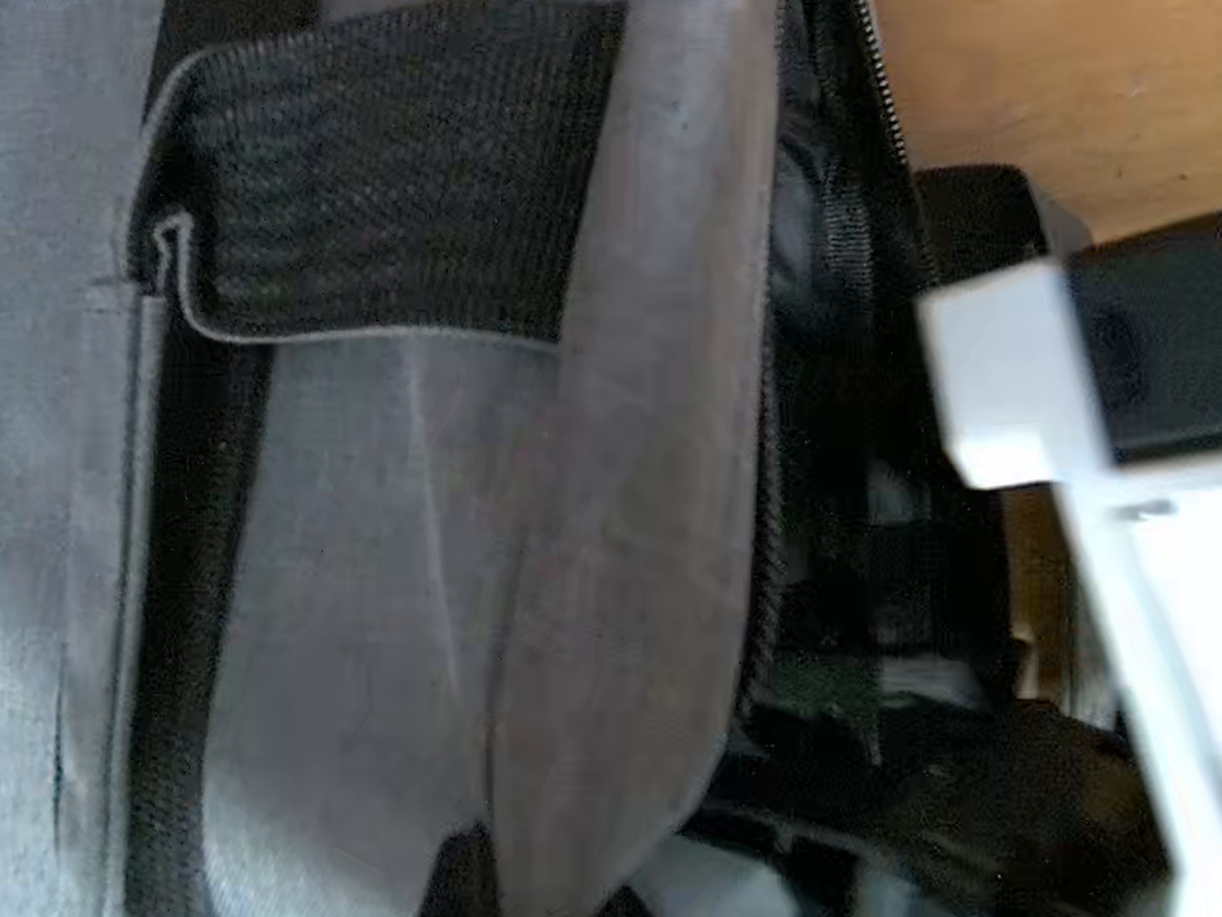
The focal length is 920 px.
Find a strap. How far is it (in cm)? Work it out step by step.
Location: (364, 169)
Edges: (377, 14), (377, 330)
Span in pixels = 330 - 14 = 316 px
Actual span ≈ 3.6 cm
Depth = focal length * actual span / span in pixels = 920 * 3.6 / 316 = 10.5 cm
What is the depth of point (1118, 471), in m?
0.127
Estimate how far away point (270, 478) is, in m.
0.122
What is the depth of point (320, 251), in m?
0.113
